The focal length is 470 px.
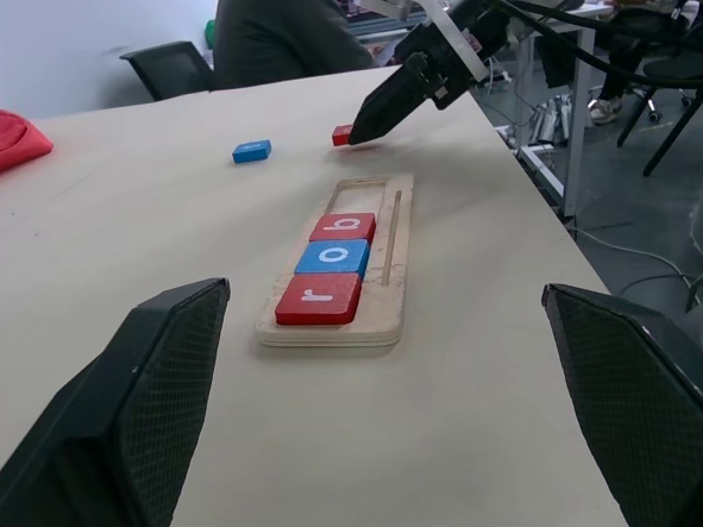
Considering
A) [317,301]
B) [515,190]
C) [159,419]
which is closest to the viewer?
[159,419]

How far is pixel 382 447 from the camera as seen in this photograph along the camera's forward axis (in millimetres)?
142

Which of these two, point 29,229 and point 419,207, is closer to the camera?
point 419,207

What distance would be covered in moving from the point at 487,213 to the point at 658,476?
21.4 centimetres

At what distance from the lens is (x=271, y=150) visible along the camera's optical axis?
429mm

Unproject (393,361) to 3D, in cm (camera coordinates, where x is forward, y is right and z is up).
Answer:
(17.8, 1.6, -3.7)

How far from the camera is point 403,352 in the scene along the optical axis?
7.10 inches

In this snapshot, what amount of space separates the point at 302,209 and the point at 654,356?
0.846 ft

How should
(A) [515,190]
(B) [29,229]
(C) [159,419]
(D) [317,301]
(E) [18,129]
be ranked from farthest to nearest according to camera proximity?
(E) [18,129] > (B) [29,229] > (A) [515,190] > (D) [317,301] > (C) [159,419]

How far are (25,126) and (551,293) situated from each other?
625 millimetres

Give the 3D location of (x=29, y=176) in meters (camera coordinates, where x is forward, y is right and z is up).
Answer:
(0.492, -0.340, 0.092)

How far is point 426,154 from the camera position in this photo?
0.360 meters

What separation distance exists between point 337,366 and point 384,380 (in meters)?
0.021

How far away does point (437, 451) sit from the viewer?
0.138 metres

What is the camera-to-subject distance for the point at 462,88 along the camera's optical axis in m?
0.336

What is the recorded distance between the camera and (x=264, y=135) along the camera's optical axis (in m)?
0.475

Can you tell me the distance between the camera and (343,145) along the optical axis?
0.407 metres

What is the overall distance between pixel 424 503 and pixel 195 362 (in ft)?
0.255

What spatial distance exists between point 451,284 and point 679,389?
153 millimetres

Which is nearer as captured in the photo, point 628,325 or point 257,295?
point 628,325

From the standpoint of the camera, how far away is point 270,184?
0.355 metres

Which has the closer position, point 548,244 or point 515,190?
point 548,244

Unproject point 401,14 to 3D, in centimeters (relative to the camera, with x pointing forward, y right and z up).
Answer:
(30.1, 3.2, 16.1)
